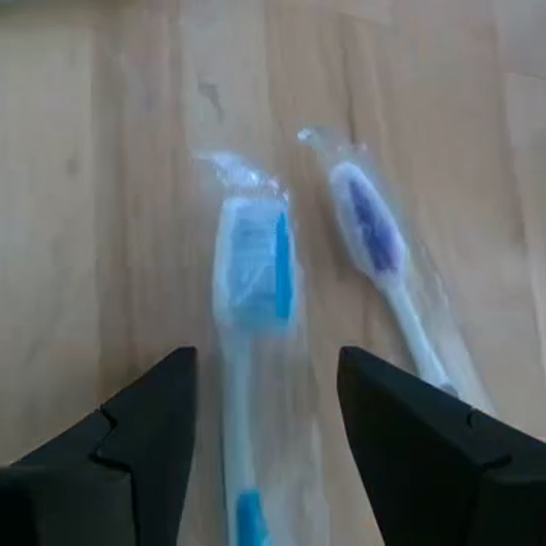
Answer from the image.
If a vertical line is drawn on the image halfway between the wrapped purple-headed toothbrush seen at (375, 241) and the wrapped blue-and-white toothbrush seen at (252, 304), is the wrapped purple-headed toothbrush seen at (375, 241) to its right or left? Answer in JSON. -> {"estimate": "right"}
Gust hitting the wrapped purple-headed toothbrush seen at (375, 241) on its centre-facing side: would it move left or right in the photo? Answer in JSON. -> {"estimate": "right"}
